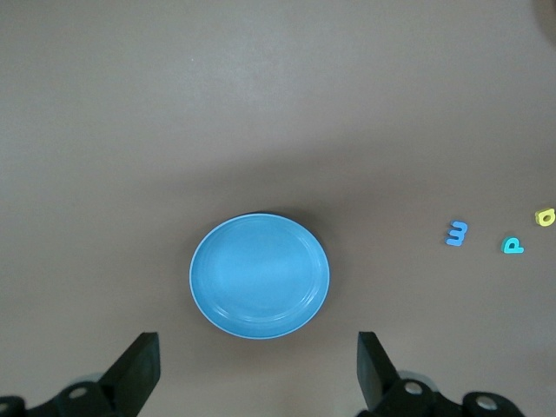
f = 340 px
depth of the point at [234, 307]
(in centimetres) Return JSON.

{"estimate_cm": 50.2}

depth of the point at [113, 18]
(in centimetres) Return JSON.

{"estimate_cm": 39.9}

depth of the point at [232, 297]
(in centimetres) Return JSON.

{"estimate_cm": 49.9}

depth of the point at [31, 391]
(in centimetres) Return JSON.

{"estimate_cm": 53.6}

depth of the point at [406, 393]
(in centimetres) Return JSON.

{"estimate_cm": 10.2}

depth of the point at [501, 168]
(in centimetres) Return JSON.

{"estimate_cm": 47.4}

